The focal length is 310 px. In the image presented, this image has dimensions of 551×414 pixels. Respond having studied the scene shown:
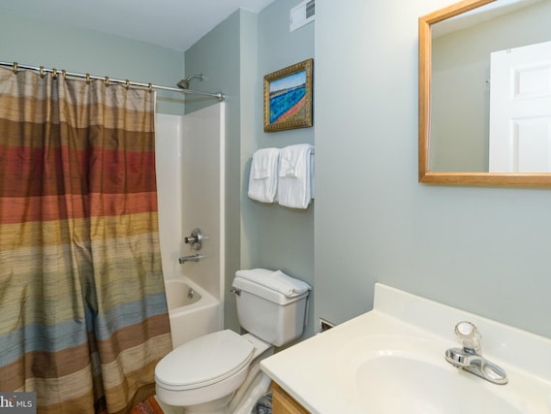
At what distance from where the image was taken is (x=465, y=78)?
0.91 metres

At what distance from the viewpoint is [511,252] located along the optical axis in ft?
2.70

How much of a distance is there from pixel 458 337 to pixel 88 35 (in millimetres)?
2729

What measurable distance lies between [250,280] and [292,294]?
0.27 metres

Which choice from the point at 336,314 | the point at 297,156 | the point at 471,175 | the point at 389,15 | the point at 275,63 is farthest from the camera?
the point at 275,63

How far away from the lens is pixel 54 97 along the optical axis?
5.35 ft

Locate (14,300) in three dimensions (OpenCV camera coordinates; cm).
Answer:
(-125, 44, 151)

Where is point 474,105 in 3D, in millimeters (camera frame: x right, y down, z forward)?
(569, -291, 893)

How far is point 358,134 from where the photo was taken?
3.80ft

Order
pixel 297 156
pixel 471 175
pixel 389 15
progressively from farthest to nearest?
pixel 297 156, pixel 389 15, pixel 471 175

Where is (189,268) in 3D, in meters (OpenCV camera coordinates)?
(-0.70, 0.50, 2.57)

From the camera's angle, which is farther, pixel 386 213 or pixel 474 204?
pixel 386 213

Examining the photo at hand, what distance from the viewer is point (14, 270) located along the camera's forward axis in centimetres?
152

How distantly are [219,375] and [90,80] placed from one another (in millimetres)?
1656

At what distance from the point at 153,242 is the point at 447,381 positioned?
5.26ft

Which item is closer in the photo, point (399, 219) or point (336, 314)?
point (399, 219)

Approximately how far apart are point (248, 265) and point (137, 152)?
959 mm

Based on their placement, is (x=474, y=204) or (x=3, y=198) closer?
(x=474, y=204)

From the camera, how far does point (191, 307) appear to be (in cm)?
211

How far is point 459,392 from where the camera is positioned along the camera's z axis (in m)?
0.79

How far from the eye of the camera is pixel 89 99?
171cm

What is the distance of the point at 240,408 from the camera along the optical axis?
5.23ft

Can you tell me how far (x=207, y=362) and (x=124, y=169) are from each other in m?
1.13
